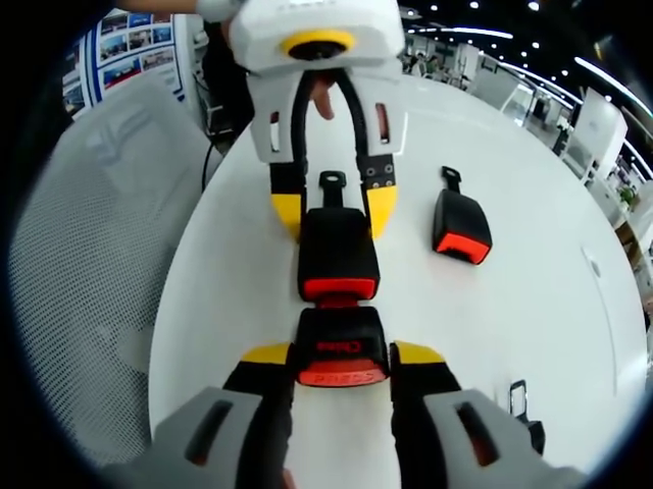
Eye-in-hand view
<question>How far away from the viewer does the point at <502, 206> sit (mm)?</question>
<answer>217 millimetres.</answer>
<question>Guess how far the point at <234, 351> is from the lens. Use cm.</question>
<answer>12.0 centimetres.</answer>
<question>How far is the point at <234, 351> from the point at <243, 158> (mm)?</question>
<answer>247 millimetres.</answer>
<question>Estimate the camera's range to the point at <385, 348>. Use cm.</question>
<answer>10.5 centimetres.</answer>
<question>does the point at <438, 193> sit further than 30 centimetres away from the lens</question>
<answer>No.</answer>
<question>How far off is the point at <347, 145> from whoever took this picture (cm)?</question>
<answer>28.1 centimetres.</answer>
